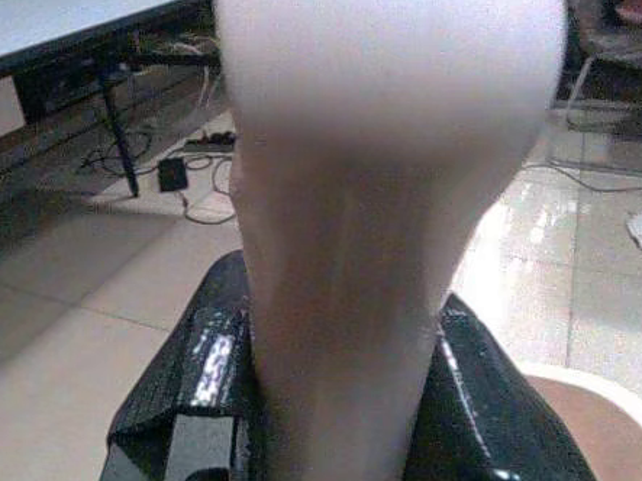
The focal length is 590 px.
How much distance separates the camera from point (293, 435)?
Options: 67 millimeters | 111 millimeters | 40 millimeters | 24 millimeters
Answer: 67 millimeters
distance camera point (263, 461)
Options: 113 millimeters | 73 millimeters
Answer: 73 millimeters
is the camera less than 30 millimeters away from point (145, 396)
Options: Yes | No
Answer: No
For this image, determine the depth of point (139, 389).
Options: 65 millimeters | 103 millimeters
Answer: 65 millimeters
